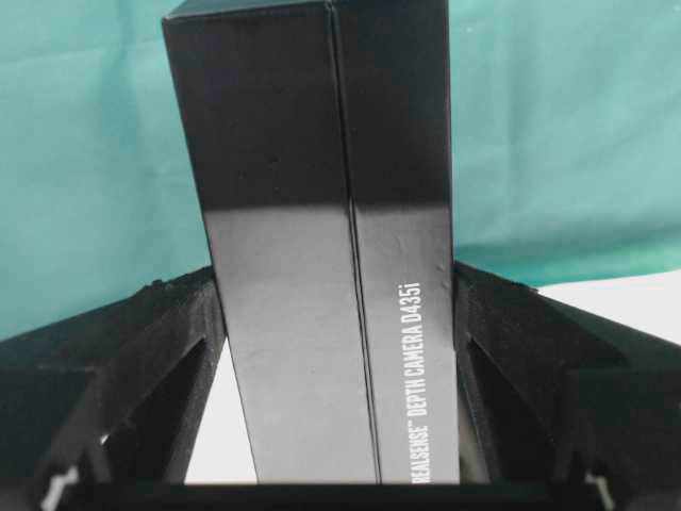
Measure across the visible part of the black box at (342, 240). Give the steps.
Real size ≈ 5.2 cm
Endpoints: (209, 244), (450, 238)
Size in pixels = √((450 − 209)² + (244 − 238)²) = 241 px
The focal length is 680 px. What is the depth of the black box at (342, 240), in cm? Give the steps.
Distance = focal length × real size ÷ size in pixels = 680 × 5.2 ÷ 241 = 14.7 cm
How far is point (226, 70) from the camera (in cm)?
13.0
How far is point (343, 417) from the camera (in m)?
0.168
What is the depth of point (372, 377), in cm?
16.4
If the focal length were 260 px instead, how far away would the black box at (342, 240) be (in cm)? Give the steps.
Distance = focal length × real size ÷ size in pixels = 260 × 5.2 ÷ 241 = 5.6 cm
